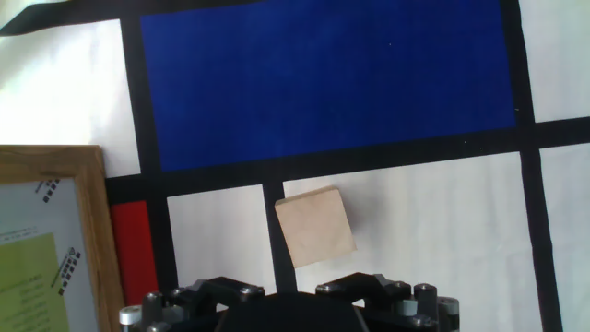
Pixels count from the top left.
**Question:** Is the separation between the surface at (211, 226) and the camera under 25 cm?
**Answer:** no

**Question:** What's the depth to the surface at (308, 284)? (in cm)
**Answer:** 42.5 cm.

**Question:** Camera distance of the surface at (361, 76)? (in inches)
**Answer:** About 16.8 in from the camera.

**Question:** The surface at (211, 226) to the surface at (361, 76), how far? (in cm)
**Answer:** ~21.7 cm

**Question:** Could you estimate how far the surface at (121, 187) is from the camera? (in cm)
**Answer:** That's 42.0 cm.

